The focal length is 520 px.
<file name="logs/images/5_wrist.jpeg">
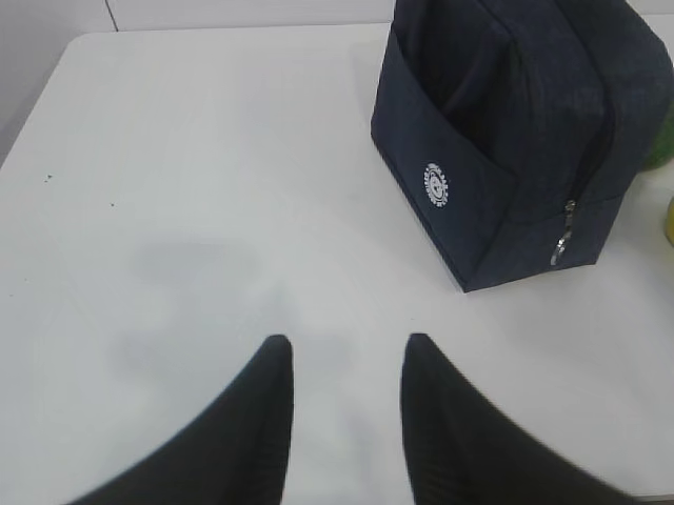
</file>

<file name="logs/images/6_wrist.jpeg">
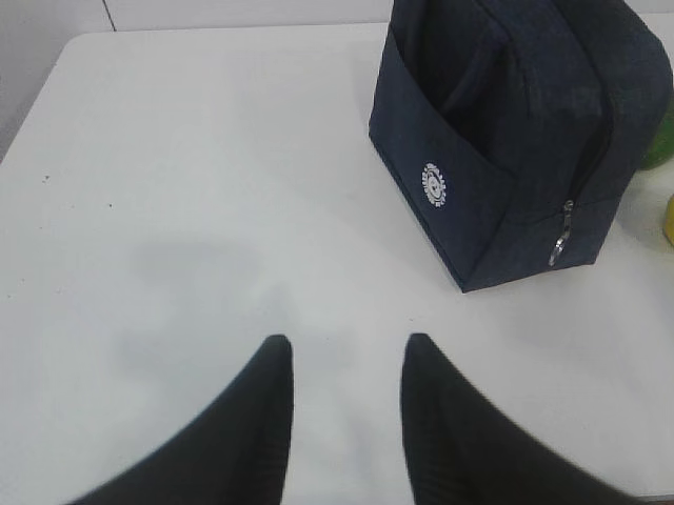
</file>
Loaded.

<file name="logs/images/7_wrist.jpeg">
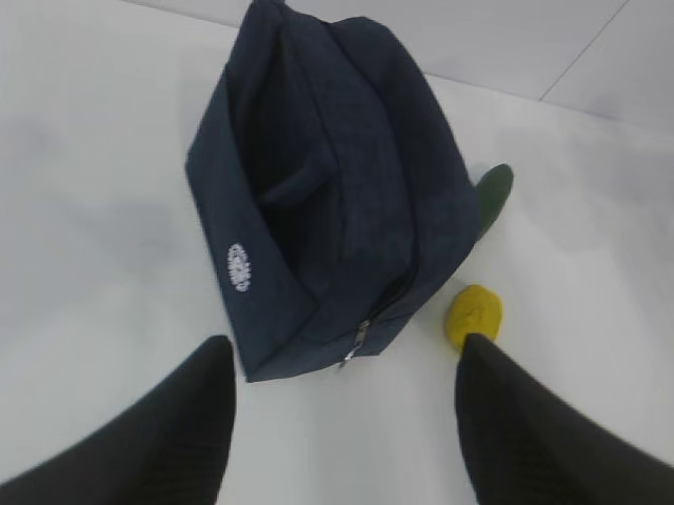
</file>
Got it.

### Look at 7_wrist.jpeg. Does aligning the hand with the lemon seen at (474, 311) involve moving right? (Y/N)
Y

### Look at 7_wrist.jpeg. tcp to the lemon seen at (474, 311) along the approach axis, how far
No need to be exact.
12 in ahead.

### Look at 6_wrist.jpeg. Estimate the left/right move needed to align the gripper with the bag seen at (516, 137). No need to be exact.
That's 4 in to the right.

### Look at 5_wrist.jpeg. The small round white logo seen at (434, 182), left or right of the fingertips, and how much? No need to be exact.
3 in to the right, more or less.

